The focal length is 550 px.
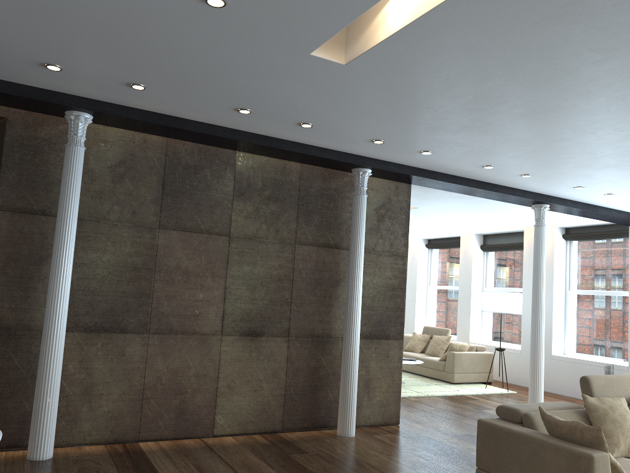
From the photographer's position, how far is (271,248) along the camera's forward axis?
5.82 meters

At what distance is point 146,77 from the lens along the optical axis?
4.07 metres

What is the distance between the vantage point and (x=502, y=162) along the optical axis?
5.80 meters

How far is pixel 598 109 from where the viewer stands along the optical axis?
4100mm

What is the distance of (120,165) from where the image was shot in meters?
5.13

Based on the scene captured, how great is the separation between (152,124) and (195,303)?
1769 mm

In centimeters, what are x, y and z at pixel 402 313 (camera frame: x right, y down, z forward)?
(105, 92, 658)

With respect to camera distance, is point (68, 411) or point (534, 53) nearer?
point (534, 53)

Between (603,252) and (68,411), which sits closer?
(68,411)

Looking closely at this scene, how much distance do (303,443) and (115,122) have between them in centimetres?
354

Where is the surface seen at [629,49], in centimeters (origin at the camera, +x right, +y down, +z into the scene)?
(181, -108, 314)

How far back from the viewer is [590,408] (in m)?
4.34

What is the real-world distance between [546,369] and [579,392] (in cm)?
73

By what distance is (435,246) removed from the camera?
519 inches

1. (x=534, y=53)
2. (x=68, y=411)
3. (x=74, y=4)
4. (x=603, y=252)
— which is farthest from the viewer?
(x=603, y=252)

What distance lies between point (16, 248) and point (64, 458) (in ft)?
5.92

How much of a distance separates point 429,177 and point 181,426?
3789 mm

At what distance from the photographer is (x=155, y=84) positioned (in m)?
4.21

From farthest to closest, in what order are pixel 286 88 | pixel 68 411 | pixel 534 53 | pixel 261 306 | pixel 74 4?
pixel 261 306 → pixel 68 411 → pixel 286 88 → pixel 534 53 → pixel 74 4

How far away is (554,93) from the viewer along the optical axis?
12.7 feet

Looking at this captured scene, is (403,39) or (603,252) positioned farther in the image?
(603,252)

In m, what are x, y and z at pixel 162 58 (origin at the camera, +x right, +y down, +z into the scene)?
(-1.04, -1.21, 3.72)

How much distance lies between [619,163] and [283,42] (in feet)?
13.0
